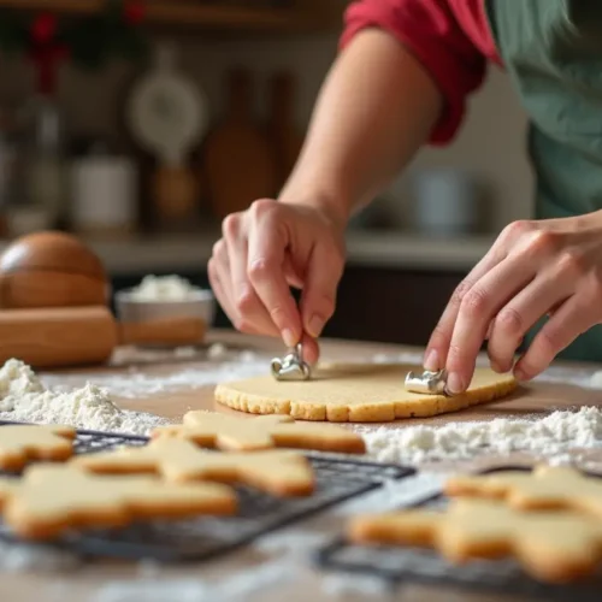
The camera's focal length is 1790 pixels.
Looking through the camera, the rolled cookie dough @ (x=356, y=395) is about 1.36 m away.
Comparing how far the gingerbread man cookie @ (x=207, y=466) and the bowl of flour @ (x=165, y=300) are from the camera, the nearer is the gingerbread man cookie.
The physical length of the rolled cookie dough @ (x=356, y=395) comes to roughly 0.23 m.
